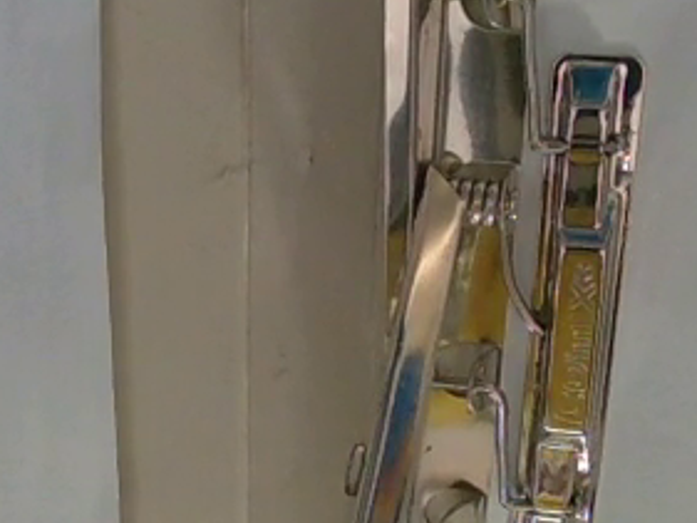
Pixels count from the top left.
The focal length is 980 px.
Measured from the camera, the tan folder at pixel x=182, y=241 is 13.9 cm away.
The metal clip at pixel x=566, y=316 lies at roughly 12.4 cm from the camera.
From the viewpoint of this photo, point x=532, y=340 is 12.6 cm away.
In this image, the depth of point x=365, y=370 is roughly 13.8 cm.
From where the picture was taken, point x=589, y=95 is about 12.1 cm away.
